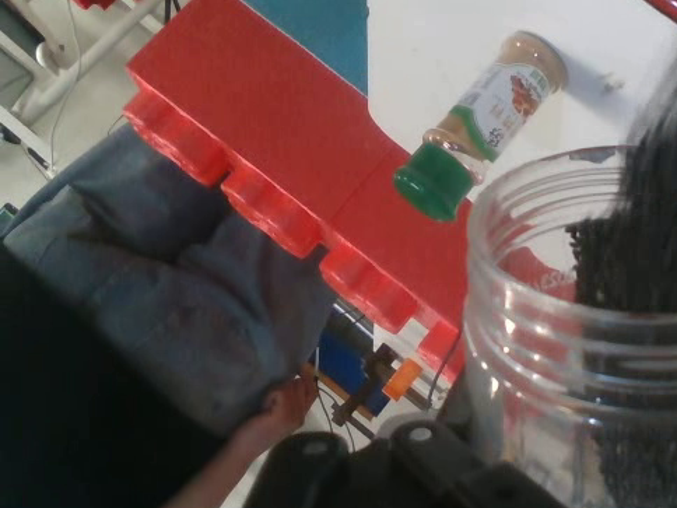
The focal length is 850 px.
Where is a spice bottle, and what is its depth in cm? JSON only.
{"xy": [449, 164], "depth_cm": 40.3}
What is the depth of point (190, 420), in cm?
104.2
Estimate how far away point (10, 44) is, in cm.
307.5
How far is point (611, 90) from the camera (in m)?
0.41
